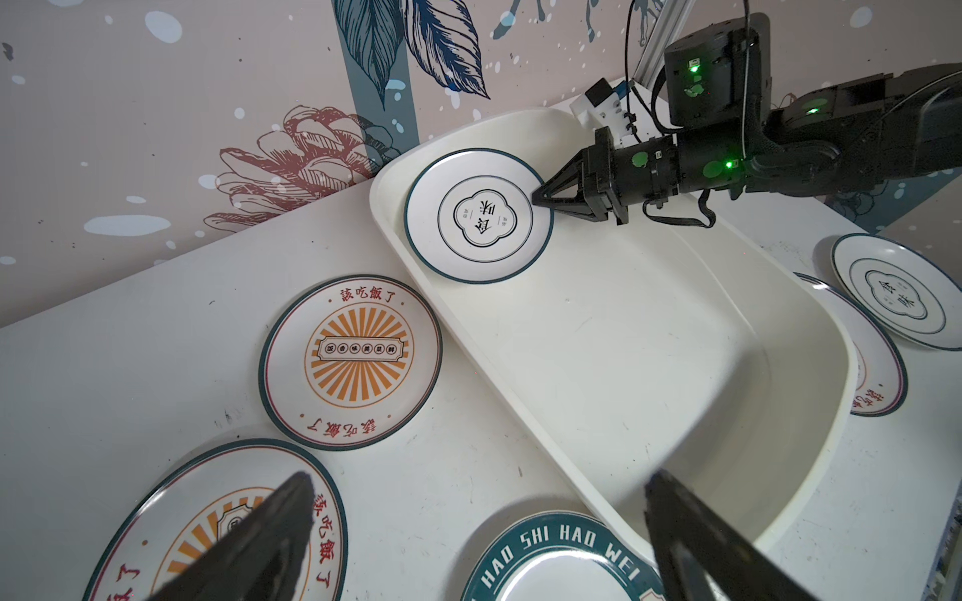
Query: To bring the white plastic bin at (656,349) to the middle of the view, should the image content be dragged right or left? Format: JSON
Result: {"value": "left"}
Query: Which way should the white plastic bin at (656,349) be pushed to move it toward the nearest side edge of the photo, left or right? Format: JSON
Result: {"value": "right"}
